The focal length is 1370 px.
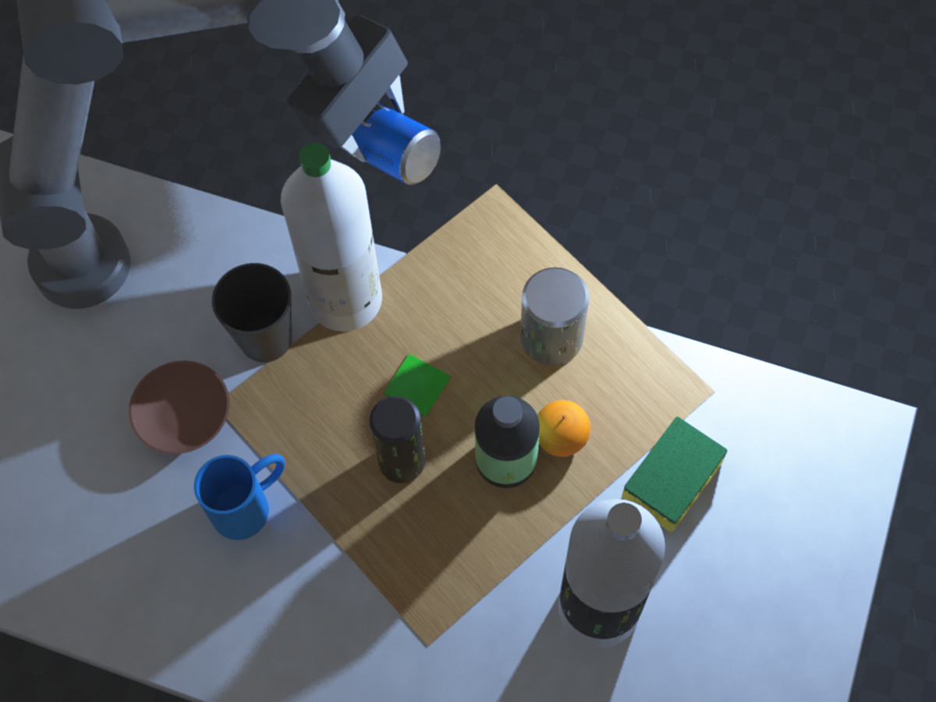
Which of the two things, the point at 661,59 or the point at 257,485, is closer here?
the point at 257,485

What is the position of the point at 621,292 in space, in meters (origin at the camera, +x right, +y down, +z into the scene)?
(0.259, -0.100, 2.321)

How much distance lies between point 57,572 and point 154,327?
30.6 centimetres

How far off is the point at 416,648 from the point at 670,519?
0.30 meters

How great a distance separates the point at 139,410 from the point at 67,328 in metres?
0.15

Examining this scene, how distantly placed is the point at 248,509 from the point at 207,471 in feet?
0.20

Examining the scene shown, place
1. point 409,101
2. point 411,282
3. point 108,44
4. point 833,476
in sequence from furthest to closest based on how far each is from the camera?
point 409,101 > point 411,282 > point 833,476 > point 108,44

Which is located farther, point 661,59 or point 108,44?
point 661,59

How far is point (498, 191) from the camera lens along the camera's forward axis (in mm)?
1691

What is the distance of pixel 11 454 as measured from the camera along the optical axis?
155.9cm

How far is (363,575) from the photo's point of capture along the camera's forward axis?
1494 mm

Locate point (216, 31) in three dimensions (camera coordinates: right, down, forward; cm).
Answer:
(-46.9, -59.6, 256.0)

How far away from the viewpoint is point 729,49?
2525 millimetres

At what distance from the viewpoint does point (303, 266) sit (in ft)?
4.90

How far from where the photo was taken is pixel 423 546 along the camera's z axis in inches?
59.25

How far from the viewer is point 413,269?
164.8cm

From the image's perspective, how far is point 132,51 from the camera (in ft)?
8.35

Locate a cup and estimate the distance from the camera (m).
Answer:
[255, 310], 1.607 m
